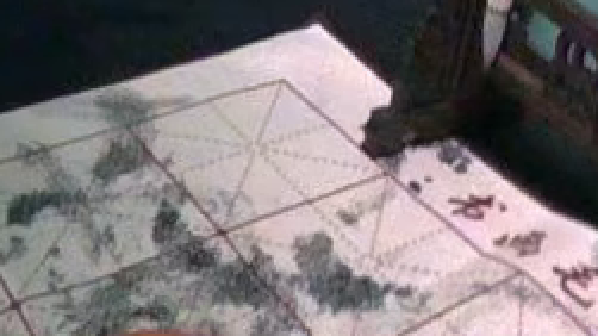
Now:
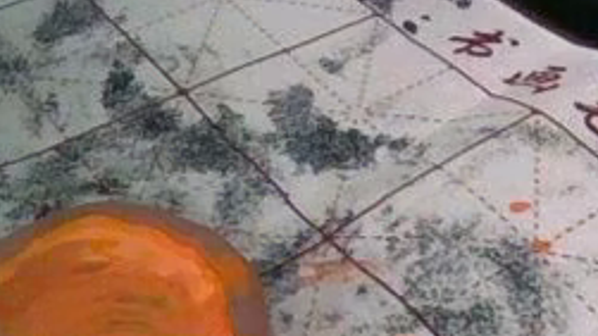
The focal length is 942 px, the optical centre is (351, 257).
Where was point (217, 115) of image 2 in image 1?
[251, 256]
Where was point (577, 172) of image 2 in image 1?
[553, 328]
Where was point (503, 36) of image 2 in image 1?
[494, 201]
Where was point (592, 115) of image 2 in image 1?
[566, 278]
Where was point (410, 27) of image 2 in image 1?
[415, 187]
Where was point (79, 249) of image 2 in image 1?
out of view
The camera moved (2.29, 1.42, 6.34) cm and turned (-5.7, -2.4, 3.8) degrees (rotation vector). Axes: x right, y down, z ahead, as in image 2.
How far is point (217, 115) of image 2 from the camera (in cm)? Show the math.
Match in image 1: (251, 256)
Lens distortion: small
Without the rotation = (251, 256) rotated by (5.7, 2.4, -3.8) degrees = (287, 168)
Parallax in x = 287 - 217 = 70 px
Pixels from centre = 287 - 351 = -64 px
Depth = (focal length · move right - pixels from centre · move ahead) / parallax = (942 · 2.29 - (-64) · 6.34) / 70 = (2157.18 - (-405.76)) / 70 = 2562.94 / 70 = 36.6 cm
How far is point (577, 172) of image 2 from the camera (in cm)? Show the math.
Match in image 1: (553, 328)
Lens distortion: small
Without the rotation = (553, 328) rotated by (5.7, 2.4, -3.8) degrees = (595, 219)
Parallax in y = 219 - 172 = 47 px
Pixels from centre = 219 - 257 = -38 px
Depth = (focal length · move down - pixels from centre · move ahead) / parallax = (942 · 1.42 - (-38) · 6.34) / 47 = (1337.64 - (-240.92)) / 47 = 1578.56 / 47 = 33.6 cm
